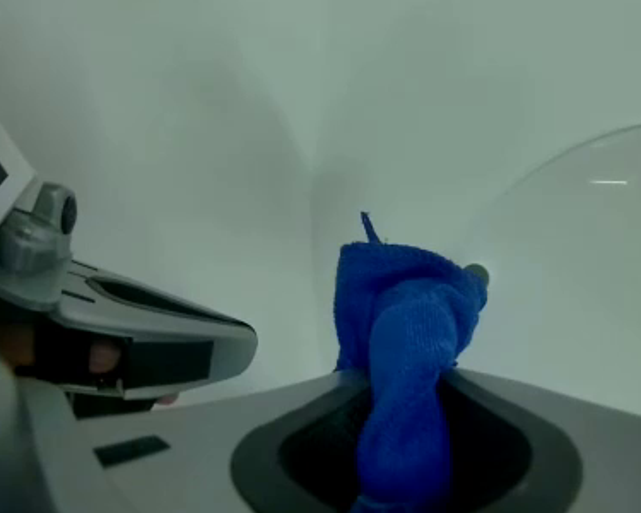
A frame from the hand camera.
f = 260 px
depth order the point at (308, 265) vs the point at (617, 353) - farther: the point at (308, 265)
range to the point at (411, 96): 402 millimeters
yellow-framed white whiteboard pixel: no yellow-framed white whiteboard in this image
blue cloth in view: 1
